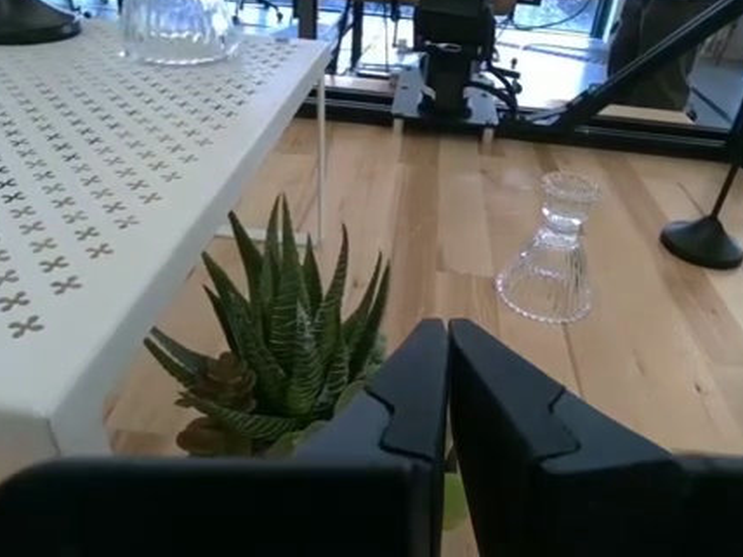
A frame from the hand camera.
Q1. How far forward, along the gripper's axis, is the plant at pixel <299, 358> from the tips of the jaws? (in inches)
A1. about 3.4 inches

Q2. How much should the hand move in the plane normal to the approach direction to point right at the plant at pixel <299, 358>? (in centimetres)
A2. left: 4.7 centimetres; down: 5.4 centimetres

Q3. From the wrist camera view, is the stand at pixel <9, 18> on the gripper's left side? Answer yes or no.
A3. yes

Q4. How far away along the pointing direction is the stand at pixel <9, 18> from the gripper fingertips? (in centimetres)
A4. about 25.8 centimetres

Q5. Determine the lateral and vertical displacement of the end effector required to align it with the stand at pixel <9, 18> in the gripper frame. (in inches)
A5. left: 9.5 inches; up: 2.9 inches

